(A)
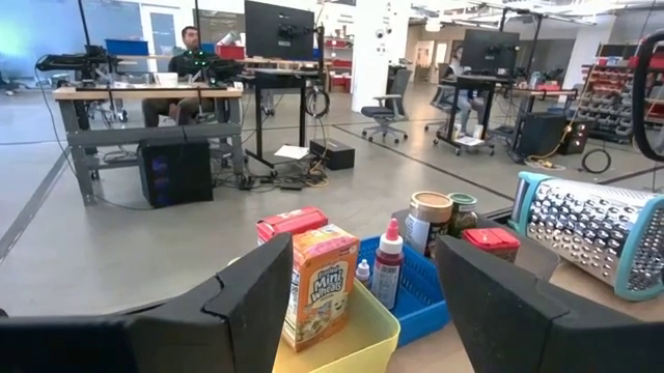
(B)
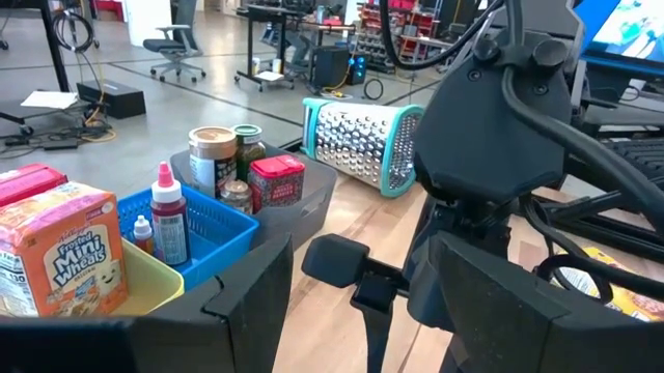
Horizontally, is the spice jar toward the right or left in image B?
left
